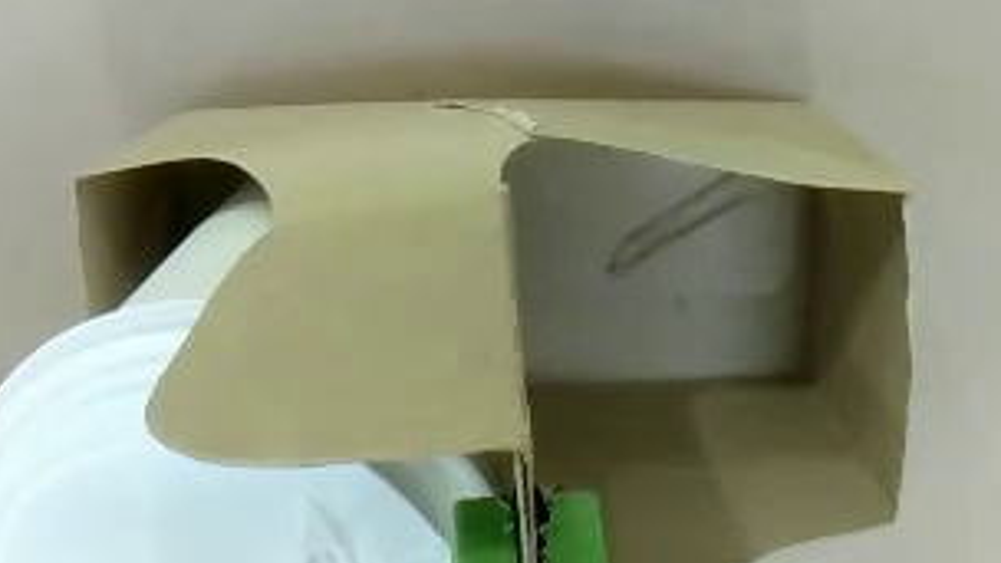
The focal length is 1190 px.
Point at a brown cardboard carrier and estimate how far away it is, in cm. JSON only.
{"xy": [360, 337], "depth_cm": 17.0}
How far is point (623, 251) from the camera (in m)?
0.336
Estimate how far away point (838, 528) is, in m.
0.282
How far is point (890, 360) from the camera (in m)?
0.303
